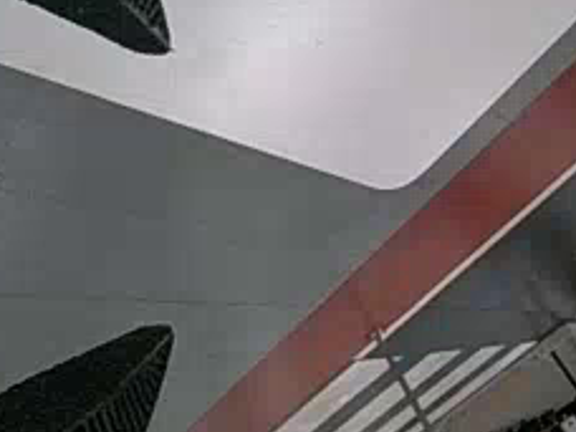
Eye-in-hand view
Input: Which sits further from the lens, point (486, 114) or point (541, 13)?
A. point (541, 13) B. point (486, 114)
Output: B
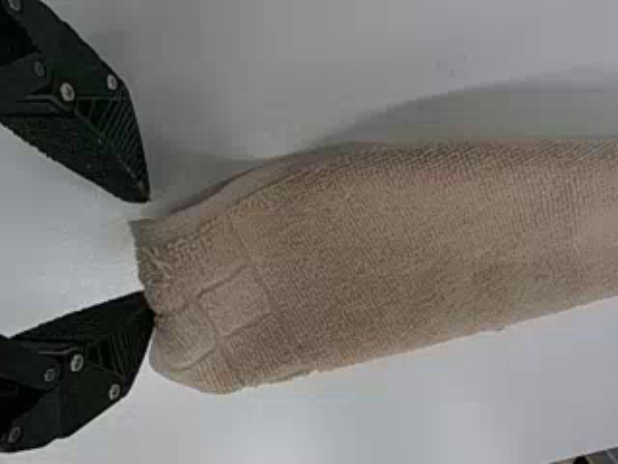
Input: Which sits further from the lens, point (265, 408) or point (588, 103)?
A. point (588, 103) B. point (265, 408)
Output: B
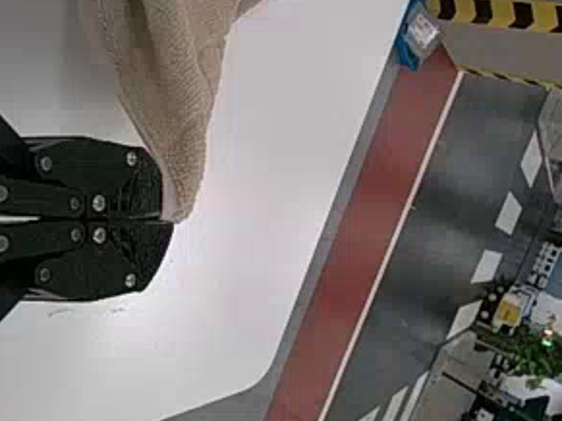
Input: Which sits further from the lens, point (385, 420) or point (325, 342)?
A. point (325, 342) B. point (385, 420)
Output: B
